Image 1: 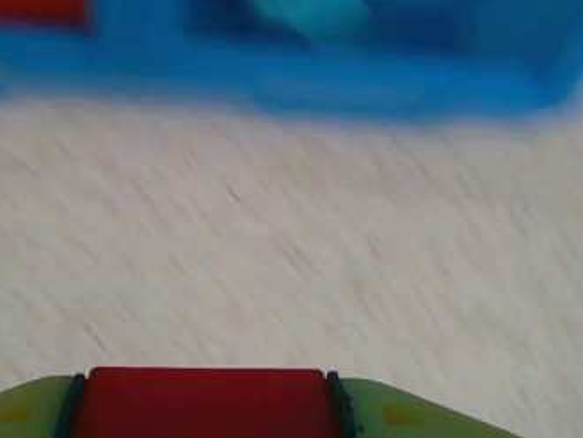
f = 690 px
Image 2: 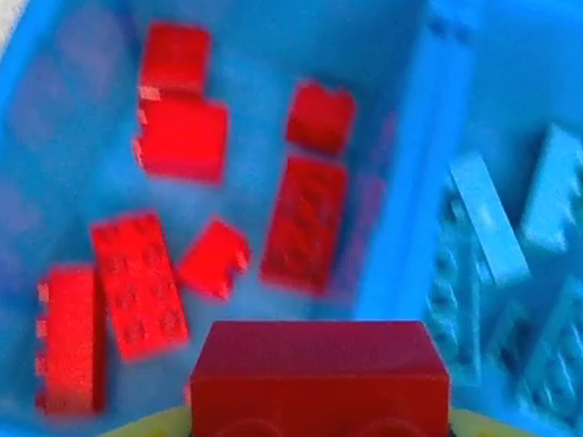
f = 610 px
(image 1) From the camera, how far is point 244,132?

27.7 centimetres

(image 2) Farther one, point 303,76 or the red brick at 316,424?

point 303,76

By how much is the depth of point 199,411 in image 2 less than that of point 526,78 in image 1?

17.4 centimetres

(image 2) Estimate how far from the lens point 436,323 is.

25.9 centimetres

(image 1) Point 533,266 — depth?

30.2 centimetres

